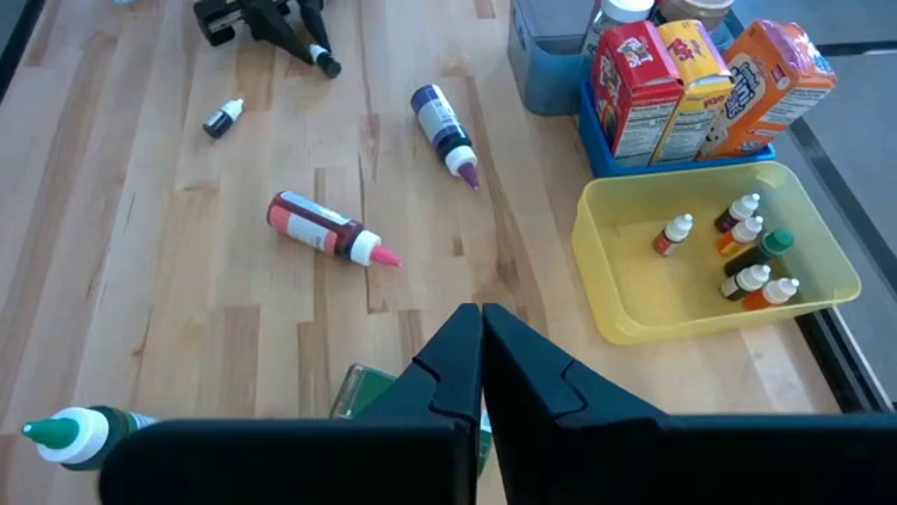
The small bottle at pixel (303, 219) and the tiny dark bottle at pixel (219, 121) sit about 6.4 inches from each other.
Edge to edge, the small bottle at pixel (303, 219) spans 1.3 inches.
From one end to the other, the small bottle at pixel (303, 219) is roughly 4.7 inches.
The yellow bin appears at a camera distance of 15.2 inches.
